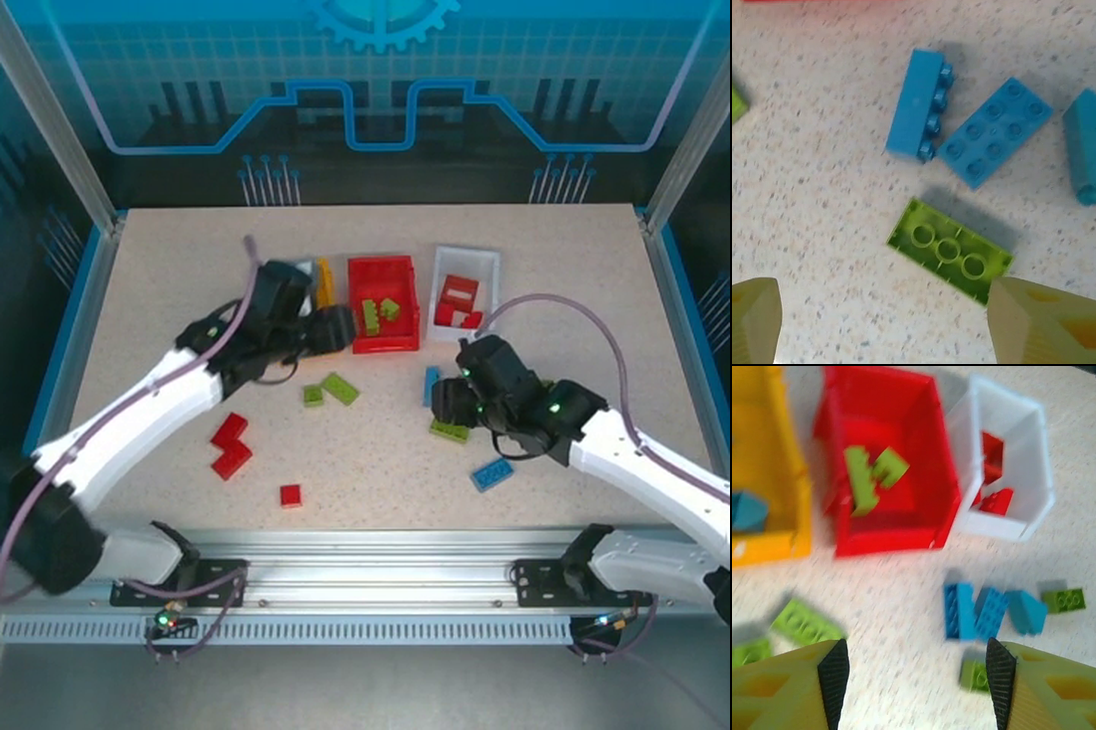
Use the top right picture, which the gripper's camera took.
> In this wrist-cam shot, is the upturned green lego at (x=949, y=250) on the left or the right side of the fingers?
right
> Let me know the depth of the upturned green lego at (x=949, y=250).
21.6 cm
